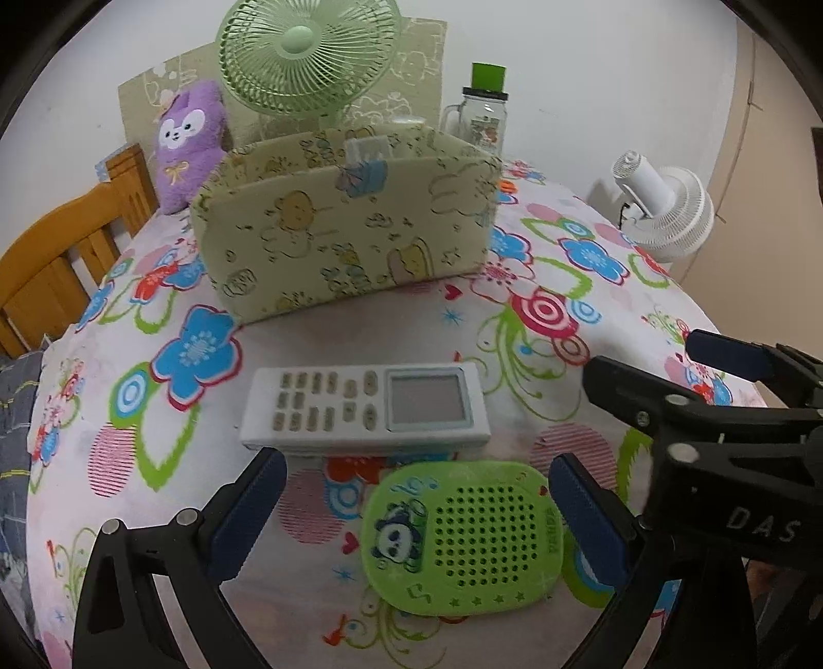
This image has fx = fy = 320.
Would the remote make it through a 1.9cm-wide passage? Write 1 for yes and 0 for no.
Answer: 0
The box or the green case: which one is nearer the camera?
Answer: green case
How far away from the viewer does the remote sit, in cm? Leave out the unit.
Answer: 14.9
The box at (339, 216) from the green case at (462, 535), distance, in cm? Leave out the unit.
Answer: 17.8
